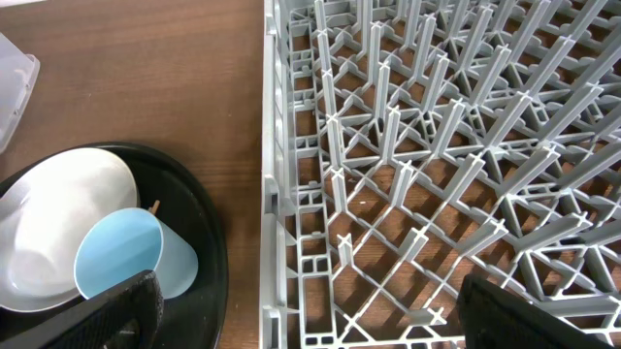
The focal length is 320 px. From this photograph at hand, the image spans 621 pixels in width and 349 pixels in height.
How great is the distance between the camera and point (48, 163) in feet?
1.280

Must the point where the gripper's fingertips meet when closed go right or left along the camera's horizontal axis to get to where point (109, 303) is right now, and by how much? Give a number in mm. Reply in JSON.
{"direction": "left", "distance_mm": 46}

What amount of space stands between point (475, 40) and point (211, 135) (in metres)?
0.331

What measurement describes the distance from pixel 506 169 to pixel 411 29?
0.694 feet

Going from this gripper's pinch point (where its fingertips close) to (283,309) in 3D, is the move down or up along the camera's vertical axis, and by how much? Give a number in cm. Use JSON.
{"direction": "down", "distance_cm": 6.5}

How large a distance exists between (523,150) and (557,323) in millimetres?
308

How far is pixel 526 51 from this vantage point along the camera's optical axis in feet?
1.258

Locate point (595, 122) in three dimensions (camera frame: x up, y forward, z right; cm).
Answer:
(5.3, 32.4, 29.9)

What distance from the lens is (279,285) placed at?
234 millimetres

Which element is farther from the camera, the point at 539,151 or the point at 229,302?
the point at 229,302

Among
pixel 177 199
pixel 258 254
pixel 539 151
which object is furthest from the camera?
pixel 177 199

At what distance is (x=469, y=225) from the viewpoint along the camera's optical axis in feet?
1.007

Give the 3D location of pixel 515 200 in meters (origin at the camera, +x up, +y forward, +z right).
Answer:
(-0.025, 0.297, 0.198)

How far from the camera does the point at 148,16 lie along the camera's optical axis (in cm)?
53.6

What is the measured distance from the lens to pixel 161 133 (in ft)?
1.369

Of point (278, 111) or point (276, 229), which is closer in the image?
point (276, 229)

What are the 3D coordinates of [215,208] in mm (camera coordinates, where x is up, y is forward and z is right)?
(-40, 356, -104)

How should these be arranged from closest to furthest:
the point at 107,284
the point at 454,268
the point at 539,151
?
the point at 539,151 < the point at 107,284 < the point at 454,268

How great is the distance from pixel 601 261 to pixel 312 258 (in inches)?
9.66

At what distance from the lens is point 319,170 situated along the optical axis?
350 millimetres

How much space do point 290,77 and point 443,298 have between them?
0.975ft

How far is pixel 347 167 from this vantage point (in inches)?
13.18

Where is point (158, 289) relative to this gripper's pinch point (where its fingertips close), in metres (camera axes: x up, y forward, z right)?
(-0.001, 0.002, -0.046)

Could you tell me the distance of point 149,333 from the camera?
0.090 meters

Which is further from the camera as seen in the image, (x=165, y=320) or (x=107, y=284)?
(x=165, y=320)

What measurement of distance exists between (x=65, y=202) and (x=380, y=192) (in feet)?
1.246

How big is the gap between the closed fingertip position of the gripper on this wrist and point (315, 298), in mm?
218
